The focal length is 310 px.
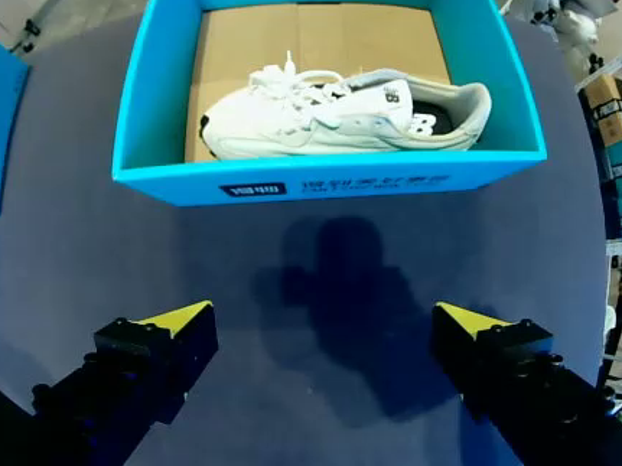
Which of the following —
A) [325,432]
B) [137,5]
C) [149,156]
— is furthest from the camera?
[137,5]

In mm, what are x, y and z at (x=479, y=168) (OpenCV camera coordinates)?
(146, -53, 230)

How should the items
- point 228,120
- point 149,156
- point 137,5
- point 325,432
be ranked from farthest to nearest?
point 137,5 → point 325,432 → point 228,120 → point 149,156

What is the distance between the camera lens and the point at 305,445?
32.4 centimetres

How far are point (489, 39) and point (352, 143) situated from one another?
21.1cm

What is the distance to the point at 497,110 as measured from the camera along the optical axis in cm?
26.8

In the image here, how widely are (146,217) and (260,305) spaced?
0.573ft

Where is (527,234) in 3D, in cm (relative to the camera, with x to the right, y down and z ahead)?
(30.0, 1.1, 34.7)

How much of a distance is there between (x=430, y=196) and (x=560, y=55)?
462mm

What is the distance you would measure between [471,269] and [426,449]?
266mm

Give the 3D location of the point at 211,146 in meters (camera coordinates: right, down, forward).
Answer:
(-0.102, -0.086, 0.288)

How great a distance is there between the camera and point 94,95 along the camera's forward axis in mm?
341

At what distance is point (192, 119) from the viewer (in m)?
0.337

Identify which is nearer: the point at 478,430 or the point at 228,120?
the point at 228,120

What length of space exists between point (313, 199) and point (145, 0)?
1.794 m

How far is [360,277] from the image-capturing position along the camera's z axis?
0.339 m

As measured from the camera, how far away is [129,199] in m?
0.336

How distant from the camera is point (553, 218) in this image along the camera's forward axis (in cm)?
35.0

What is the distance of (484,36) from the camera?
252mm

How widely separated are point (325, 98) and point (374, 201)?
0.455ft

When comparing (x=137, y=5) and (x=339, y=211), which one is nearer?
(x=339, y=211)

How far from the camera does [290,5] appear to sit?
1.143 ft

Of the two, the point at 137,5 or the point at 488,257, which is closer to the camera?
the point at 488,257
